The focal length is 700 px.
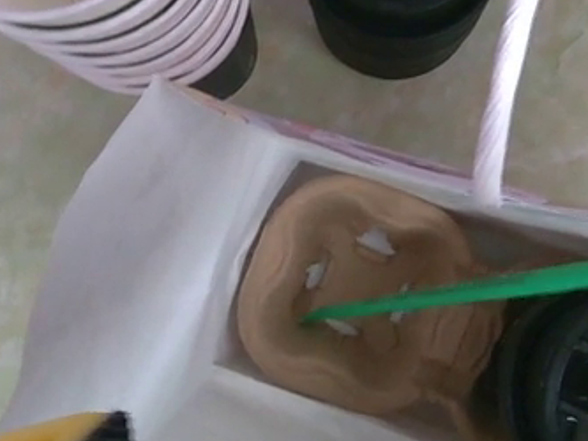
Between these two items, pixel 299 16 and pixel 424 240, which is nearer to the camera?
pixel 424 240

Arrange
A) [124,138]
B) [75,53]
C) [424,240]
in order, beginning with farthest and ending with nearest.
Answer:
[424,240] → [75,53] → [124,138]

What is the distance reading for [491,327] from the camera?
307mm

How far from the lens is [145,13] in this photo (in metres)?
0.201

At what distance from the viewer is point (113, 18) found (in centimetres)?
19.6

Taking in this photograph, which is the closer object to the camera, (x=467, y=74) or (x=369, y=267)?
(x=369, y=267)

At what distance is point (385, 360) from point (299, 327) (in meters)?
0.045

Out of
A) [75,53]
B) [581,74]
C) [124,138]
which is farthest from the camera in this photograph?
[581,74]

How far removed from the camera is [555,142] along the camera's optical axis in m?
0.372

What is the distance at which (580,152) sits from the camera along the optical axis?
37.0 centimetres

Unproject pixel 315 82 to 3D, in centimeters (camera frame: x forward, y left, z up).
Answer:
(38.6, -1.2, 7.8)

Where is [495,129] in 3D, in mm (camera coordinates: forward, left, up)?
(105, -31, 14)

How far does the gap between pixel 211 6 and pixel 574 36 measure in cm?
22.9

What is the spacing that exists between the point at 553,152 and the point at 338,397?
17.7cm

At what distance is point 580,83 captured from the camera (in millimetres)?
370

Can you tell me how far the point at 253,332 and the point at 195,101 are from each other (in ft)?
0.717

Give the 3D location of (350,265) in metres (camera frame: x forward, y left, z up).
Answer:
(0.339, -0.028, -0.022)

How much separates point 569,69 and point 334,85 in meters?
0.131

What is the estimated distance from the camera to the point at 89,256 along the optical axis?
127 millimetres

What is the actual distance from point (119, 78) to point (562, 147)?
9.39 inches

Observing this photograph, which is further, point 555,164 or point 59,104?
point 59,104

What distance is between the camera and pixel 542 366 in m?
0.242

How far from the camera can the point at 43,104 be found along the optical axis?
0.402m
